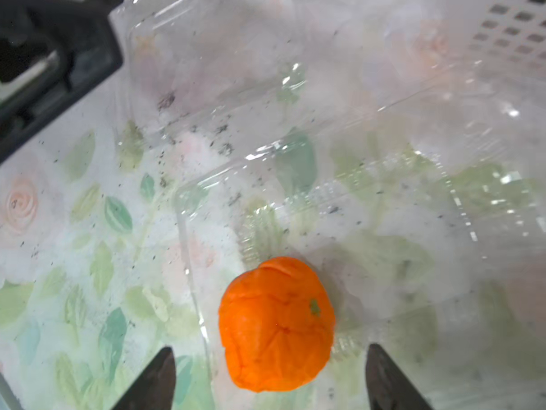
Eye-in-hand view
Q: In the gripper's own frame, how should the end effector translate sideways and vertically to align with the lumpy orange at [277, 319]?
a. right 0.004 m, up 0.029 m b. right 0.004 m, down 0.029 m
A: b
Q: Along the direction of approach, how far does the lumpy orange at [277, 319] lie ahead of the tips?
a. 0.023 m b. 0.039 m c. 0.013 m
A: b
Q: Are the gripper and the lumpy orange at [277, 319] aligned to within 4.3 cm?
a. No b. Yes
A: b
